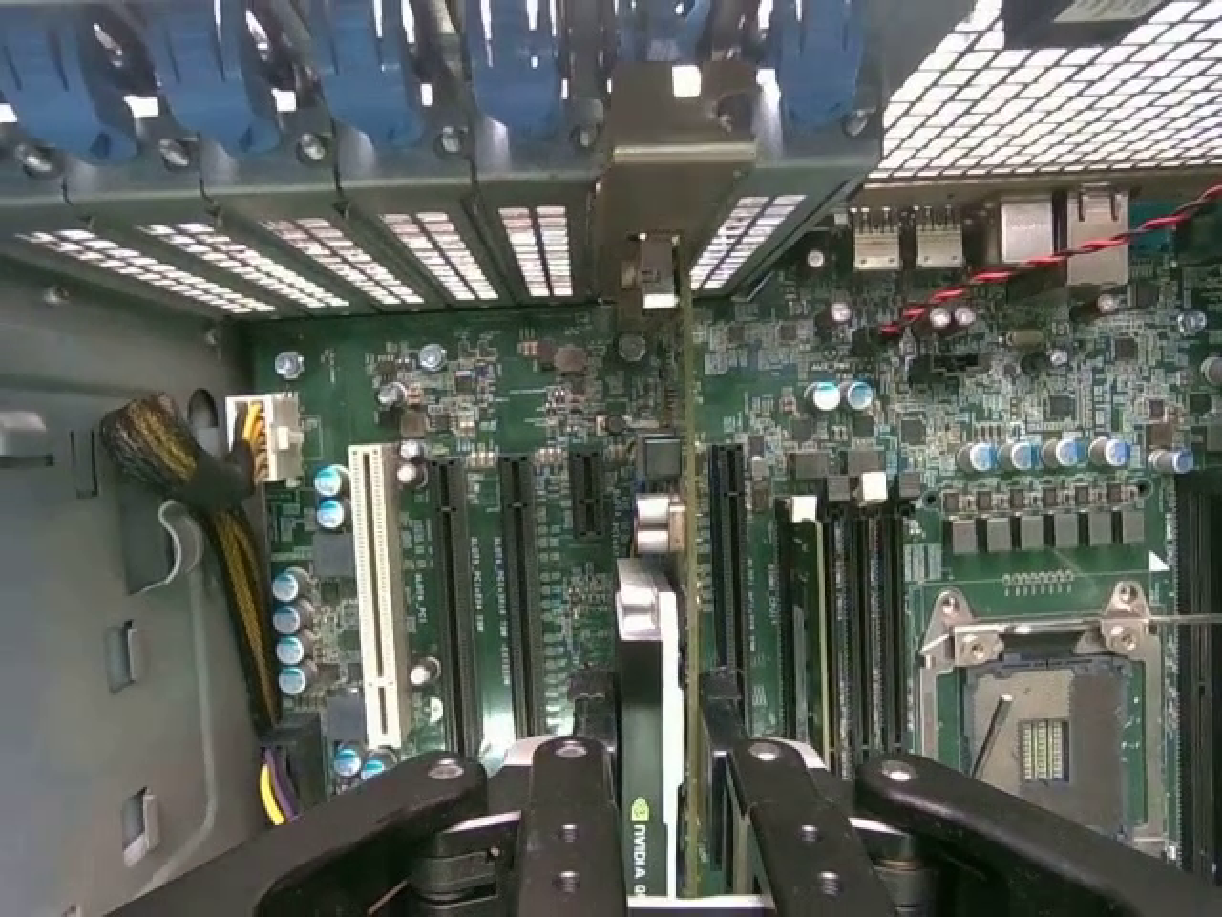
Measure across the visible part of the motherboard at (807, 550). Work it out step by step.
Actual size ~ 27.5 cm
Opposite edges: (270, 550), (1177, 550)
Size in the image = 1177 - 270 = 907 px
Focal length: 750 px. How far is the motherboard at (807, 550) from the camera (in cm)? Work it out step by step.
Distance = focal length * actual size / size in the image = 750 * 27.5 / 907 = 22.7 cm
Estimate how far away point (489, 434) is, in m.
0.22
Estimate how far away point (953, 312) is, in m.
0.21
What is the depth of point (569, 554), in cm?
22.3
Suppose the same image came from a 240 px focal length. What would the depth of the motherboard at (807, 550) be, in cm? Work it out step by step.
Distance = focal length * actual size / size in the image = 240 * 27.5 / 907 = 7.3 cm
